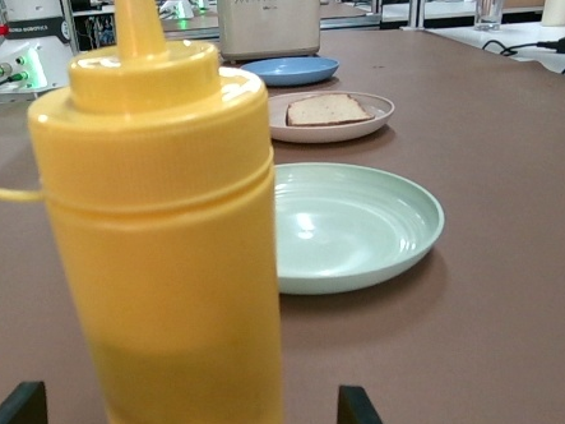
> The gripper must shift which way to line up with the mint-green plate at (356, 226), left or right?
right
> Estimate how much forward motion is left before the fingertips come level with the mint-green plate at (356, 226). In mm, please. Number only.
231
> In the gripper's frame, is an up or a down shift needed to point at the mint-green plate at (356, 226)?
up
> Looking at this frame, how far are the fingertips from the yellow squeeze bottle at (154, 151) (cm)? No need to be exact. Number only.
9
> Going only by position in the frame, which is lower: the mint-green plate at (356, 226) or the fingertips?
the fingertips
